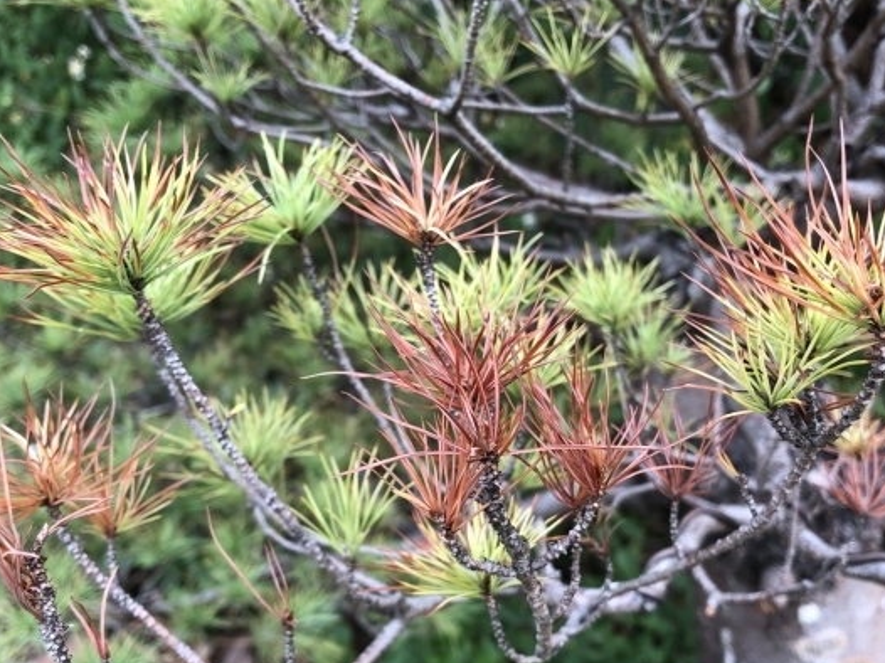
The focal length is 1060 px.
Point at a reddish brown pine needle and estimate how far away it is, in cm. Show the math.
Location: (421, 196)
Edges: (344, 179), (500, 216)
Apparent span = √((500 − 344)² + (216 − 179)²) = 160 px
Real span ≈ 12.0 cm
Depth = focal length × real span ÷ apparent span = 1060 × 12.0 ÷ 160 = 79.5 cm
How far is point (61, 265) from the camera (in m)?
0.72
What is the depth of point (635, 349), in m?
1.03
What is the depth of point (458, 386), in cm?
66.3
